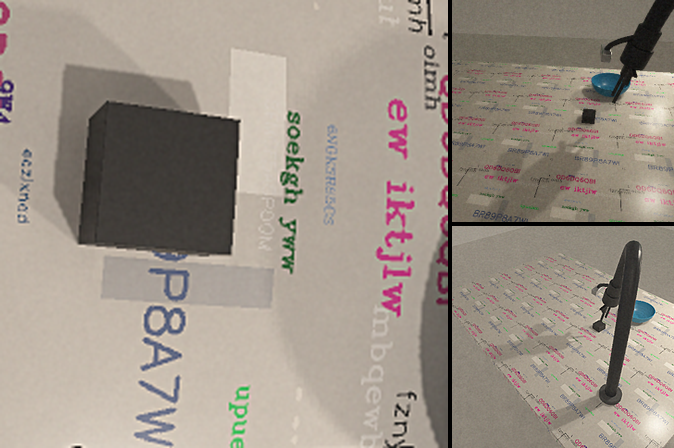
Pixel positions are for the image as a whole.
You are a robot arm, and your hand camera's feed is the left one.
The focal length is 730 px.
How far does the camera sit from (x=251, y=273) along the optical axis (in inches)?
11.53

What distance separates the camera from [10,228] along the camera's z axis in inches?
10.19

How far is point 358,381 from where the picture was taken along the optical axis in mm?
309

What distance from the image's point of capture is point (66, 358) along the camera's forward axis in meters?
0.264

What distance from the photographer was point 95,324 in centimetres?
26.9
